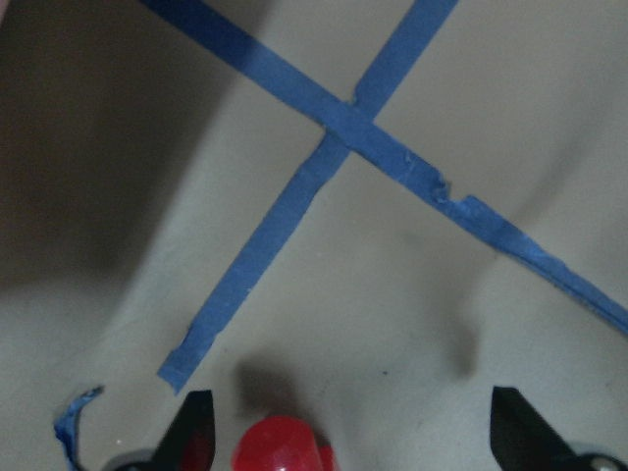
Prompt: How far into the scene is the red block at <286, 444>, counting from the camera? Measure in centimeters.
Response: 13.8

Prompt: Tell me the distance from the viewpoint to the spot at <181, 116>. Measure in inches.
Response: 5.4

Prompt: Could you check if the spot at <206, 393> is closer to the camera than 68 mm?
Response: No

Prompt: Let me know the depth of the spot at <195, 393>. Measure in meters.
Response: 0.142

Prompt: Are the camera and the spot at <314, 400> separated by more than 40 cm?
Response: No

